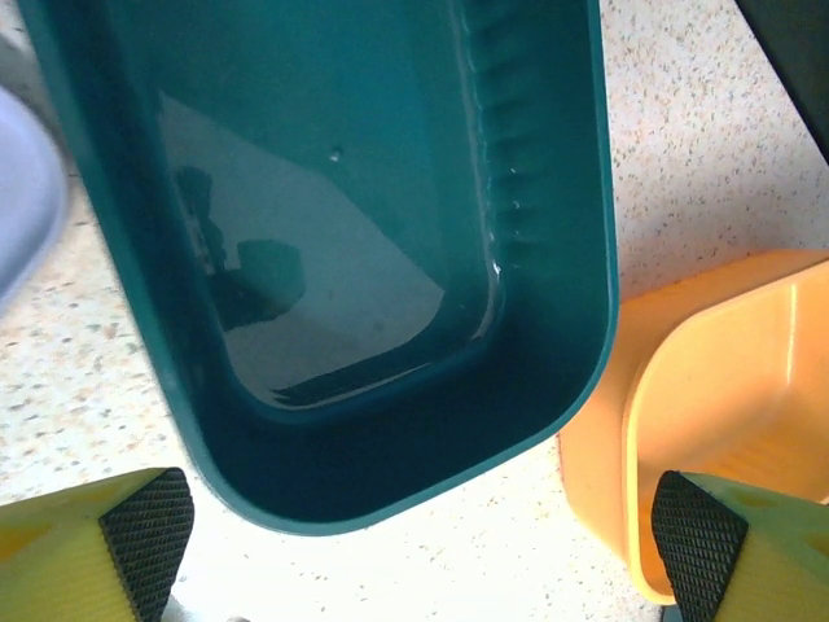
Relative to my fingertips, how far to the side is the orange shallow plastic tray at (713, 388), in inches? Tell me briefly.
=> Around 8.0 inches to the right.
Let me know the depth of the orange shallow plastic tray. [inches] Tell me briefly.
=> Roughly 13.7 inches.
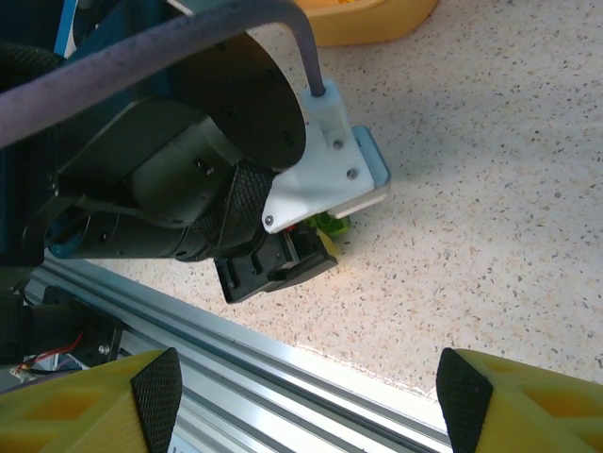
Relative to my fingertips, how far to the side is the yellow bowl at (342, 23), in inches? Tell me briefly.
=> Around 1.1 inches to the right.
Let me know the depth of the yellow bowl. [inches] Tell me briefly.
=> Roughly 10.9 inches.
